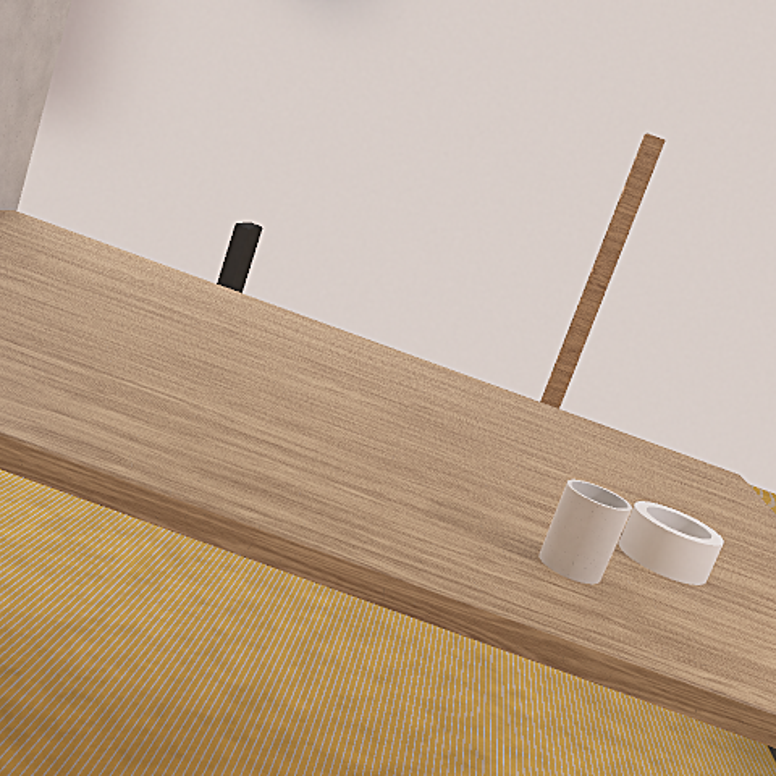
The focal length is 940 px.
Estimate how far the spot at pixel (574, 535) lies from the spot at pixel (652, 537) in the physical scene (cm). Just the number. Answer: 15.5
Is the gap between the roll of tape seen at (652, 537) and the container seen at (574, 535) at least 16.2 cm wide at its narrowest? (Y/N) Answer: N
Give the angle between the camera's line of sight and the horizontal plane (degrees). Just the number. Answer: 12
